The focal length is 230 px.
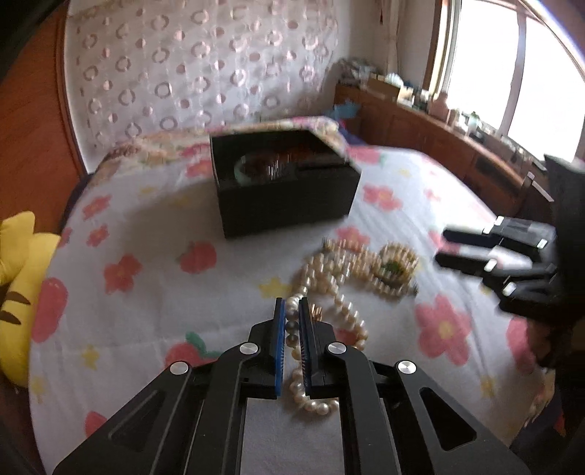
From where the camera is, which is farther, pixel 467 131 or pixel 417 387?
pixel 467 131

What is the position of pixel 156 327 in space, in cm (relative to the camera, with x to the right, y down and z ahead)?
(-9.8, 5.7, 13.4)

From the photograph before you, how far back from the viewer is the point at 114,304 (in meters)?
0.139

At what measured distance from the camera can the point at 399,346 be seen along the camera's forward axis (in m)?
0.140

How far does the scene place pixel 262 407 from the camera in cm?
10.9

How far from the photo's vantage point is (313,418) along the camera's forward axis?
4.18 inches

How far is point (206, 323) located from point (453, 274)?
0.234 m

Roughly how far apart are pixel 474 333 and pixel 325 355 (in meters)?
0.172

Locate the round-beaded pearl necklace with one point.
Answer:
[331, 292]

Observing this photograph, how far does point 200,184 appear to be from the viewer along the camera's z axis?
25.4 cm

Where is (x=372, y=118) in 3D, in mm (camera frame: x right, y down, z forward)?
(655, -1061, 1537)

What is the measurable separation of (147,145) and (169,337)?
3.795ft

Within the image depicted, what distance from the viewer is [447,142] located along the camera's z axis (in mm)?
1025

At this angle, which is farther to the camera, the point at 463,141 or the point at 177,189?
the point at 463,141

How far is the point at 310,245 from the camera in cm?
20.1

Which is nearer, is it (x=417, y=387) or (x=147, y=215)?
(x=417, y=387)

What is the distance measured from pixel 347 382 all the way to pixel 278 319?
4.6 cm

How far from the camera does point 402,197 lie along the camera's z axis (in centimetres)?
27.5
